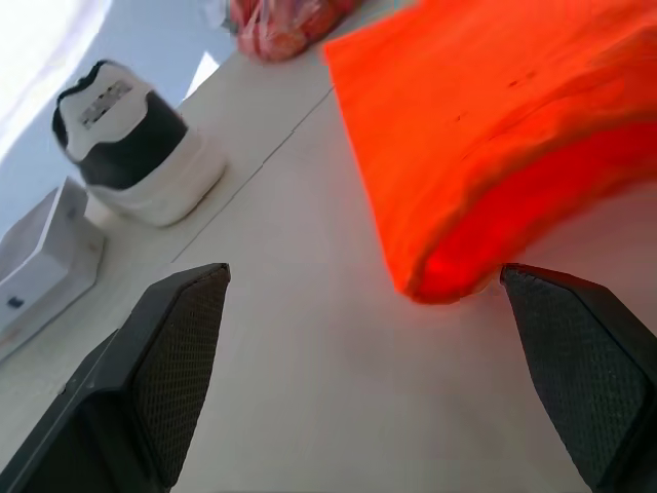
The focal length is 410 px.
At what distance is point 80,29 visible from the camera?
2.335 ft

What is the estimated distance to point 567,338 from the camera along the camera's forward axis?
7.4cm

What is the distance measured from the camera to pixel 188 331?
0.074 m

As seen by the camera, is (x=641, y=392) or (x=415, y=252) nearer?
(x=641, y=392)

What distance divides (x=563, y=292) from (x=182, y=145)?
30.5 centimetres

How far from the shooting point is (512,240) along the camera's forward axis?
12.1 centimetres

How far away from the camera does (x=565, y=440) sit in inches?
2.92

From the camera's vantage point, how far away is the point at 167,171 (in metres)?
0.312

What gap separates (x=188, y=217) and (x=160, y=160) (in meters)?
0.049

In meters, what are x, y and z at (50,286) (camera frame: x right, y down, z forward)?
(-0.223, 0.030, 0.319)

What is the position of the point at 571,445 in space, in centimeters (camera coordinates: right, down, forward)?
(4.4, 3.6, 7.2)

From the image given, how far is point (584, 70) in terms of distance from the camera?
0.101m

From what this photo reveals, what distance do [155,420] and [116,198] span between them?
31.1 centimetres

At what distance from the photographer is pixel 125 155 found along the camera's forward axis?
0.297 meters

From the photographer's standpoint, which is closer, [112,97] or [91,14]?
[112,97]

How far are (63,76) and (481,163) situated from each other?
2.793ft

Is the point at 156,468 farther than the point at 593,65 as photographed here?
No
